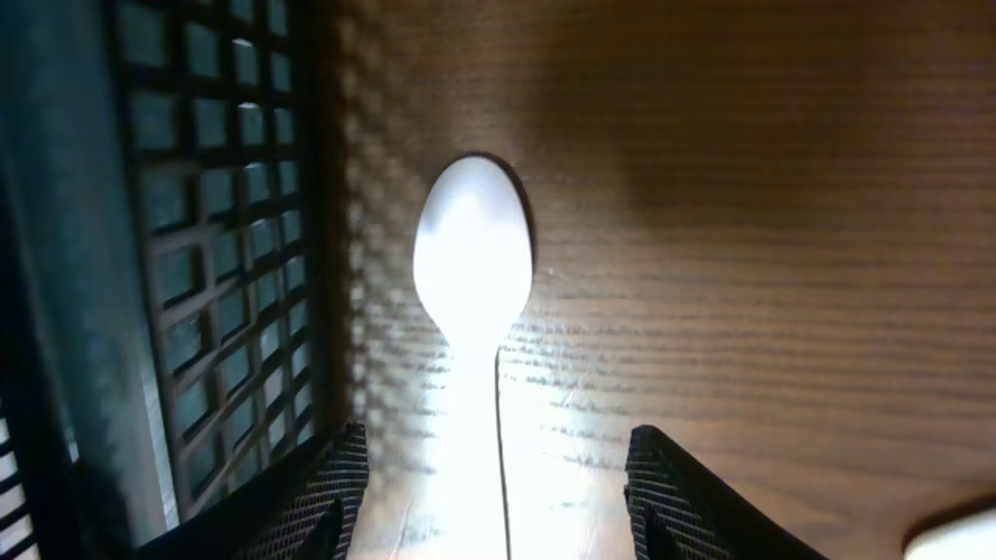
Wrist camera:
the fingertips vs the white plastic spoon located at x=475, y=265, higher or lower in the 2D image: lower
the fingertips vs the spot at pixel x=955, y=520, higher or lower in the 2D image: higher
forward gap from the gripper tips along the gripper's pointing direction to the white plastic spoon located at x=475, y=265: 2.5 in
